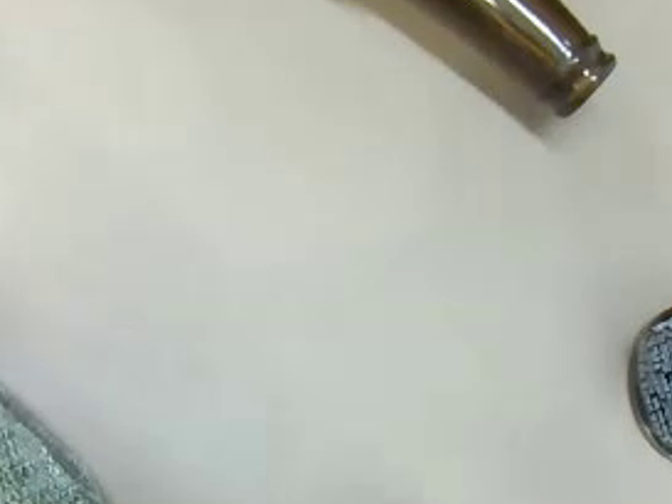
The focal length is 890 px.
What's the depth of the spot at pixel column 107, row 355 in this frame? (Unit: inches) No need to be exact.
The camera is 10 inches from the spot at pixel column 107, row 355.
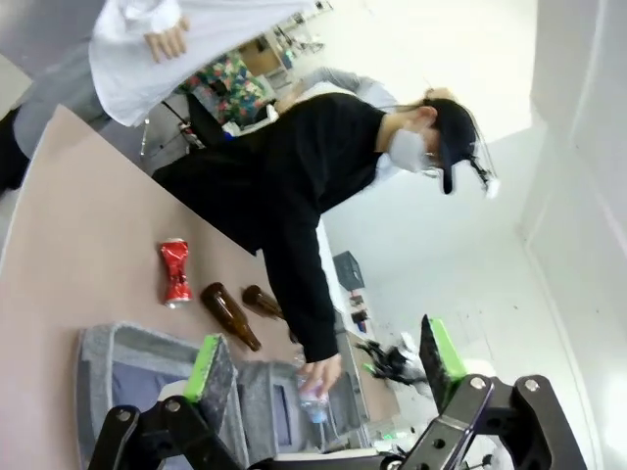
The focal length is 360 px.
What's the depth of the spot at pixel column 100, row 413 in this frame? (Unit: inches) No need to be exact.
The camera is 12 inches from the spot at pixel column 100, row 413.
